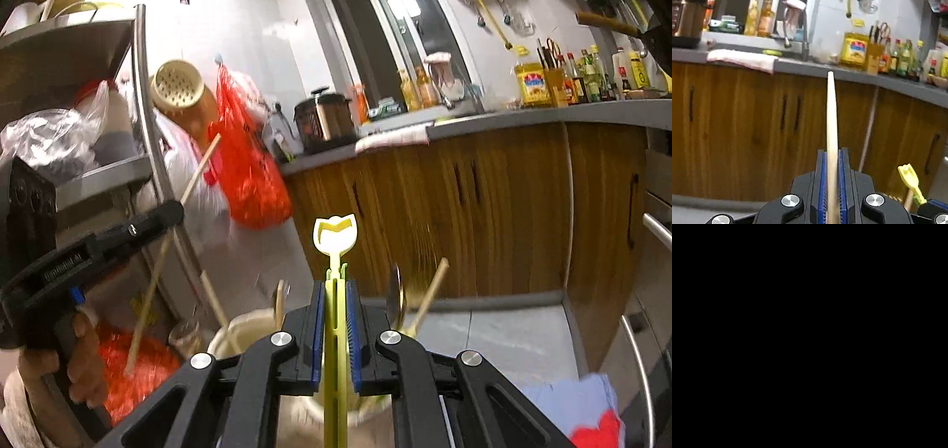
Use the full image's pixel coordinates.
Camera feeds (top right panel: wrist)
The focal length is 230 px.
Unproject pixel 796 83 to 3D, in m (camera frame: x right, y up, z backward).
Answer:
(-0.057, 0.121, -0.948)

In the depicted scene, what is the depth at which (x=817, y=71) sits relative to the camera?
934 mm

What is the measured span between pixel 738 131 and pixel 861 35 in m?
0.931

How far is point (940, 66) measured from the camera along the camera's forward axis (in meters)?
1.184

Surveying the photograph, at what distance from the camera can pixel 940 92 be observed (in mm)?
641

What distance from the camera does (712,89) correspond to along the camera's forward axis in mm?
865

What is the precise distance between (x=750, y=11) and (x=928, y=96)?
1.185 metres

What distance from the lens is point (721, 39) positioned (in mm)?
1302

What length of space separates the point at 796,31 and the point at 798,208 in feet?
4.383

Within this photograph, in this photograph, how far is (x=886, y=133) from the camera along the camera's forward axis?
961 mm

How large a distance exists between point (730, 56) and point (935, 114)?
777mm

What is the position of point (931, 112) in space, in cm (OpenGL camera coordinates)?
(41.6, -0.3, -70.4)

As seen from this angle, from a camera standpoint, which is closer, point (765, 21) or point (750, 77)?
point (750, 77)

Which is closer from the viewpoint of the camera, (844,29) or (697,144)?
(697,144)

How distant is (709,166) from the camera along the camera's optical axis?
37.42 inches

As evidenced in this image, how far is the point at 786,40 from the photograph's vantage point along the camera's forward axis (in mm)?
1172

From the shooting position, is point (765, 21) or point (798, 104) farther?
point (765, 21)
